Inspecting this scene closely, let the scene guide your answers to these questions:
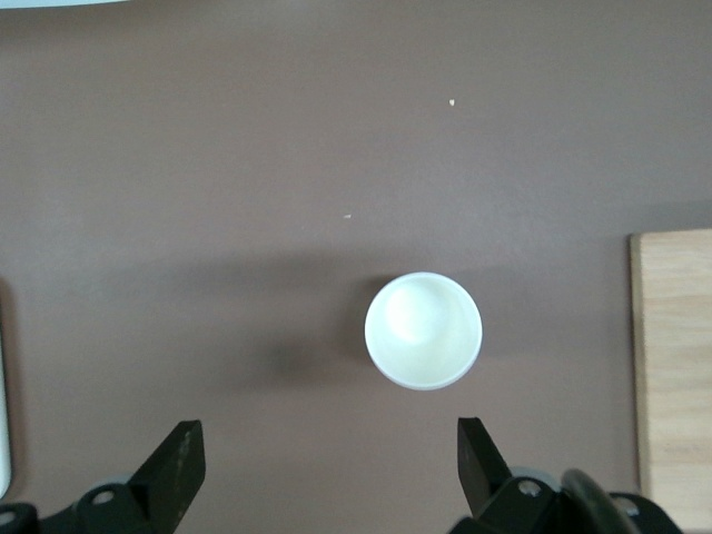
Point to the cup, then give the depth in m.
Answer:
(424, 330), 0.346 m

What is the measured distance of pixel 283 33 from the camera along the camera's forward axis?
14.19 inches

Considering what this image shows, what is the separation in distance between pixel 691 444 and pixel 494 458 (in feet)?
1.098

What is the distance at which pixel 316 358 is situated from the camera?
37.2cm

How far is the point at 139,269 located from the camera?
38.0cm

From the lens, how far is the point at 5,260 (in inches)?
15.32

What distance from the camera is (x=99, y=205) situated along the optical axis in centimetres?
38.0

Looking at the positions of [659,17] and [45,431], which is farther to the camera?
[45,431]

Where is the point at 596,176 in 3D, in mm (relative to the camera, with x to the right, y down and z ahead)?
(193, -75, 347)

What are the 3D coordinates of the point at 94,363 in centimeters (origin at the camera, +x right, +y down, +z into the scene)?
(-24.0, 8.6, 38.7)

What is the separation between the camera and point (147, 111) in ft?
1.222

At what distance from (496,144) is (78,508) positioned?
0.347 metres

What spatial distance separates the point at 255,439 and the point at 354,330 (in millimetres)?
132

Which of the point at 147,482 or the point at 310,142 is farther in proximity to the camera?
the point at 310,142

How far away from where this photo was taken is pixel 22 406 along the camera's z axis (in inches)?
15.54

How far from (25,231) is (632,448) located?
0.562 metres

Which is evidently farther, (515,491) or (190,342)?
(190,342)

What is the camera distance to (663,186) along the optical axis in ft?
1.125
